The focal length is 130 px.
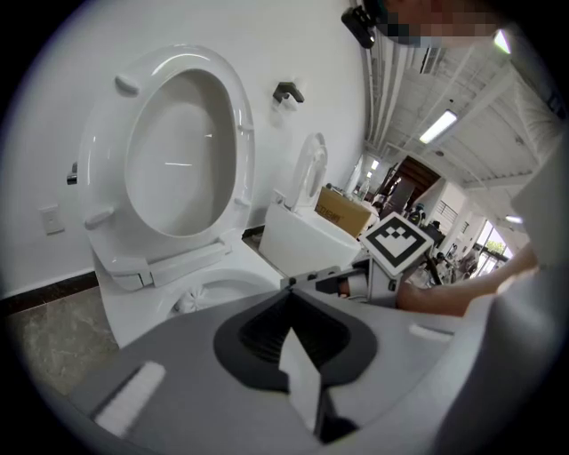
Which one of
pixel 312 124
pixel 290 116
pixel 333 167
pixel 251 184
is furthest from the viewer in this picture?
pixel 333 167

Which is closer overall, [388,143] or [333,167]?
[333,167]

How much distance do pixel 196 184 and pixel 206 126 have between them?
13.2cm

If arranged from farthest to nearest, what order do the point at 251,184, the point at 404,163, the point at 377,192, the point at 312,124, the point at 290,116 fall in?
1. the point at 377,192
2. the point at 404,163
3. the point at 312,124
4. the point at 290,116
5. the point at 251,184

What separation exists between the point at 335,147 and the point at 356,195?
0.819m

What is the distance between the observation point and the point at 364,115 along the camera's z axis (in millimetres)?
1978

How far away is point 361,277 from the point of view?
5.47 inches

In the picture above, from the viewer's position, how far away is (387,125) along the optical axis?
2.015 m

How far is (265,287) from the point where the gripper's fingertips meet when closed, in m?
0.260

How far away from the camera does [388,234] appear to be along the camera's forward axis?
13.5 centimetres

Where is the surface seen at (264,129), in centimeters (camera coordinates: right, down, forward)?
(-12.8, -56.5, 66.9)

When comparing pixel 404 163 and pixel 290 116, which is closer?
pixel 290 116

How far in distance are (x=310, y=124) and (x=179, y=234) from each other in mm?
1230

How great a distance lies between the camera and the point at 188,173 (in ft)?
0.787

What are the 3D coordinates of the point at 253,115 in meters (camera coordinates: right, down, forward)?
(-0.169, -0.577, 0.562)

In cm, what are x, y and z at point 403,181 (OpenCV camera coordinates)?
(326.5, -127.3, 296.2)

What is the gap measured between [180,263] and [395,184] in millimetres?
4971

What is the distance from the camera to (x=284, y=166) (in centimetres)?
102.4

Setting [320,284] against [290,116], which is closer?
[320,284]

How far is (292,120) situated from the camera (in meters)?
0.791

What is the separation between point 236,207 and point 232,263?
14.9 cm

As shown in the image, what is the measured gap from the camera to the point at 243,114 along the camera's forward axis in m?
0.252

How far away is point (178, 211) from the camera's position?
0.804 feet

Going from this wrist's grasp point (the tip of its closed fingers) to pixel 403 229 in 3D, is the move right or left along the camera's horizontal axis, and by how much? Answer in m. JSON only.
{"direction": "right", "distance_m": 0.128}

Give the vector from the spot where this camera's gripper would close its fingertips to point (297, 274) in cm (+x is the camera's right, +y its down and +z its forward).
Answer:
(6.6, 27.4, 78.7)

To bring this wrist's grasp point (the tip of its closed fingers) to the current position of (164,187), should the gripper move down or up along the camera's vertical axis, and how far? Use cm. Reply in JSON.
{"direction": "up", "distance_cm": 13.2}

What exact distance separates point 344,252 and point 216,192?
70.7cm
